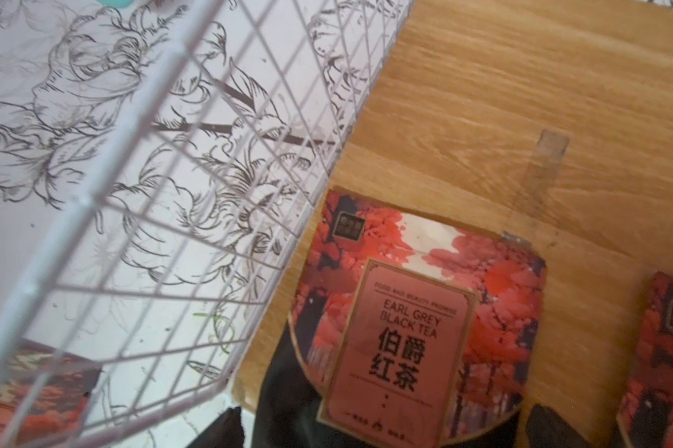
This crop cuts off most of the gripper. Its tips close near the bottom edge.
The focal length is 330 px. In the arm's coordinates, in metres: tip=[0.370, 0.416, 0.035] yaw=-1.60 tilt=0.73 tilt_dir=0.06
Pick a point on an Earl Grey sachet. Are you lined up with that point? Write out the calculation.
Earl Grey sachet: at (407, 341)
Where the gripper would land if lowered straight down: (388, 424)
Gap right in the image: about 0.006 m
Gap up in the image: about 0.023 m
Image right, in the arm's axes = (cos(yaw), sin(yaw)) = (cos(-1.60), sin(-1.60)) = (-0.029, -1.000)
Image up, in the arm's axes = (-sin(yaw), cos(yaw)) = (1.000, -0.029)
Move = gap right * image right + gap up * image up = 0.006 * (-0.029, -1.000) + 0.023 * (1.000, -0.029) = (0.023, -0.007) m
Target = tip + move = (0.370, 0.416) + (0.023, -0.007) = (0.393, 0.409) m
Distance to move = sqrt(0.023^2 + (-0.007)^2) = 0.024 m
Lined up (within 0.02 m)? 0.024 >= 0.02, so no
